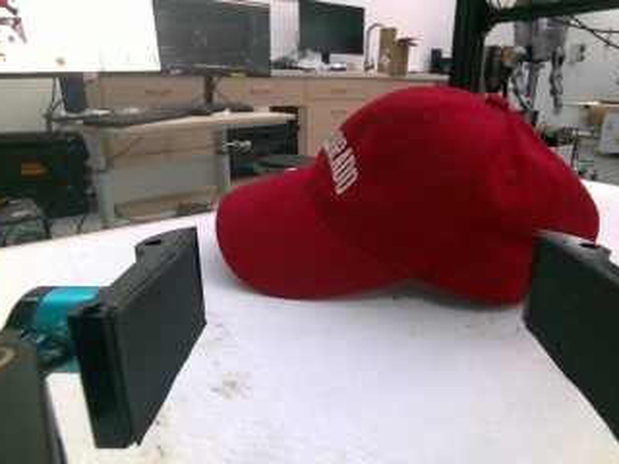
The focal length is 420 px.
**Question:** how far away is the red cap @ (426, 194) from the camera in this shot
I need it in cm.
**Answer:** 24.0

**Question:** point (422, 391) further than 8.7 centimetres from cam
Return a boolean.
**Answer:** true

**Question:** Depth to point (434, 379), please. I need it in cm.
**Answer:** 19.7

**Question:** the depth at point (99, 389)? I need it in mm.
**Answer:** 69

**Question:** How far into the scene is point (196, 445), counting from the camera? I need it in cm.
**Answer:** 16.0

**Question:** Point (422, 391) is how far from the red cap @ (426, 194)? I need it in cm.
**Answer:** 10.8

